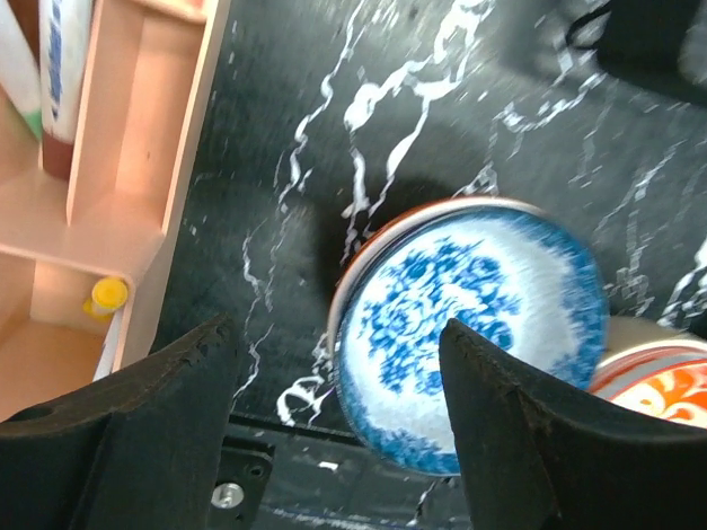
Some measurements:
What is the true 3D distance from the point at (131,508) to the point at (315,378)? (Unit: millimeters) About 210 millimeters.
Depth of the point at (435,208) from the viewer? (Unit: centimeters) About 18.7 centimeters.
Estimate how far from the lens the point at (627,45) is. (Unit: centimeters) About 18.2 centimeters.
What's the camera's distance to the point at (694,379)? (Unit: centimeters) About 24.9 centimeters.
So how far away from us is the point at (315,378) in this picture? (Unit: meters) About 0.281 meters.
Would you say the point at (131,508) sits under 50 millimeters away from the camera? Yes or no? No.
